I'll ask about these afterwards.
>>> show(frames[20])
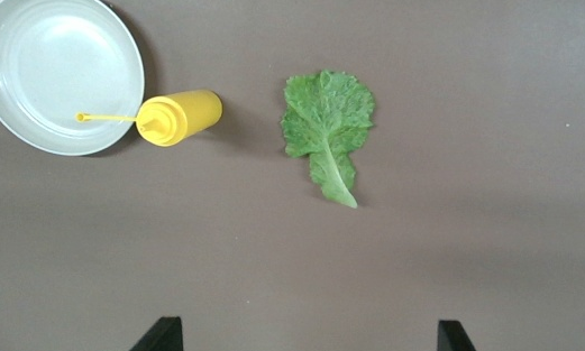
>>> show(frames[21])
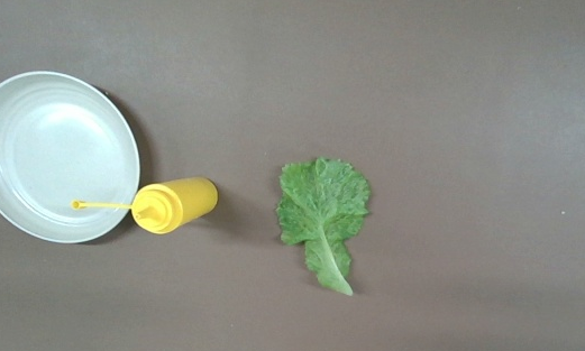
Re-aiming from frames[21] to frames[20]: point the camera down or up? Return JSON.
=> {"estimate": "down"}
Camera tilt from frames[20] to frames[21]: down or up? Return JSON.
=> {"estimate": "up"}
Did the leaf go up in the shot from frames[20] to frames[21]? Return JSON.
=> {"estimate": "no"}
